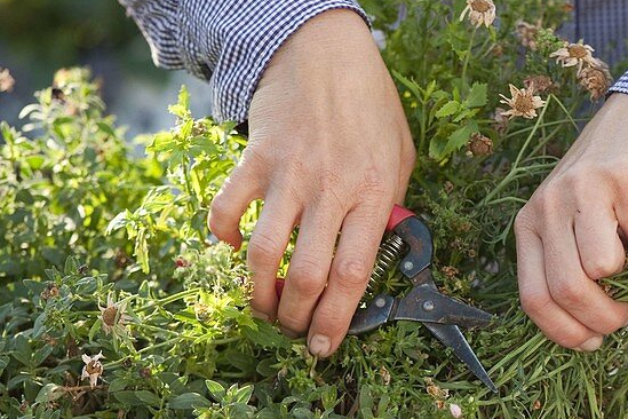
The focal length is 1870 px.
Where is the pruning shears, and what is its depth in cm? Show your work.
Position in the image: (420, 295)
Edge pixels: (379, 247), (498, 390)
Apparent span = sqrt((498 - 379)^2 + (390 - 247)^2) = 186 px
Actual span: about 9.2 cm
Distance = focal length * actual span / apparent span = 1870 * 9.2 / 186 = 92.5 cm
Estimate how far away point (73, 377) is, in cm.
92.4
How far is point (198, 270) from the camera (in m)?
0.955
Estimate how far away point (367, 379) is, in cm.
91.2
